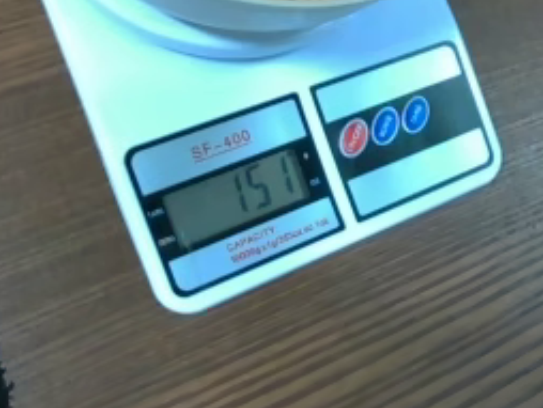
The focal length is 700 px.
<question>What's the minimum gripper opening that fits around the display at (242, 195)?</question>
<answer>0.8 inches.</answer>
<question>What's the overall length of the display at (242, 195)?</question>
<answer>2.0 inches.</answer>
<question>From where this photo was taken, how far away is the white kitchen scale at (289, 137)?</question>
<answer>10.3 inches.</answer>
